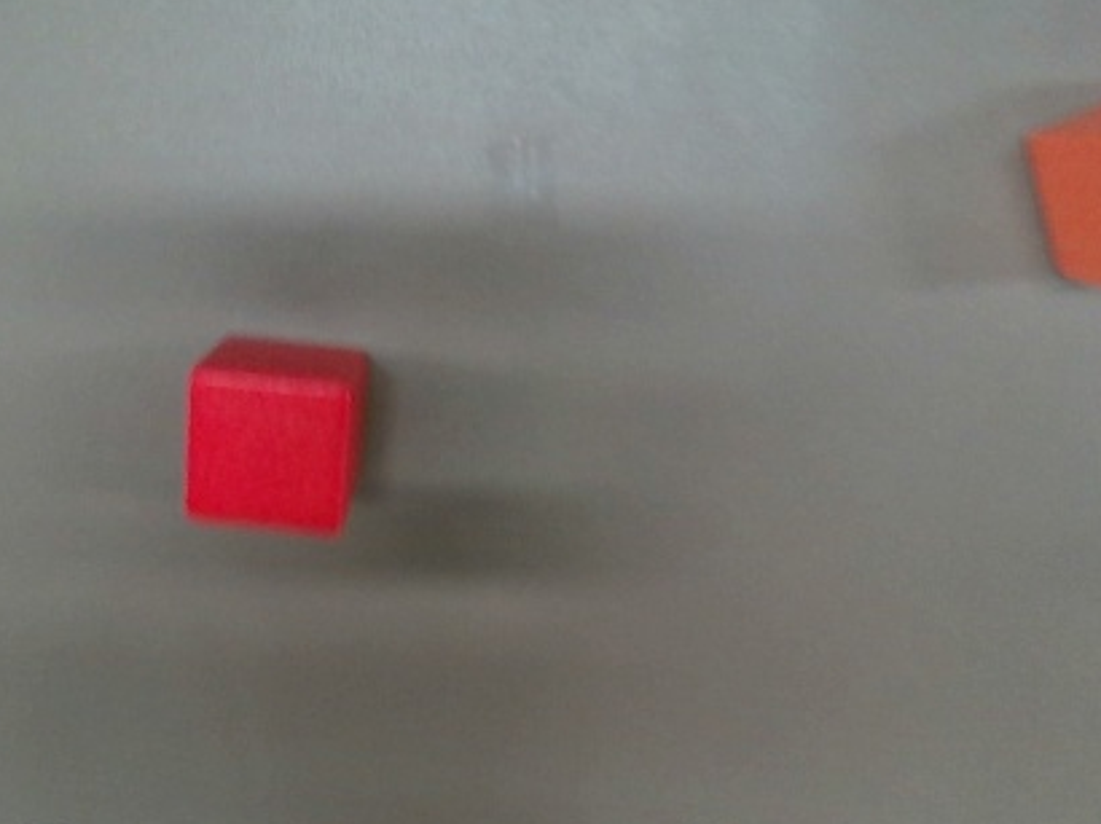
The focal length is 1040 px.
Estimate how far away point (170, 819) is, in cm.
41.2
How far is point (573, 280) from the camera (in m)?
0.345
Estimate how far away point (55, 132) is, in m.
0.332
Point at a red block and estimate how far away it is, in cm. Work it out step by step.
Pixel: (275, 409)
Endpoints: (188, 425), (359, 444)
Apparent size = sqrt((359 - 188)^2 + (444 - 425)^2) = 172 px
Physical size ≈ 5.2 cm
Depth = focal length * physical size / apparent size = 1040 * 5.2 / 172 = 31.4 cm
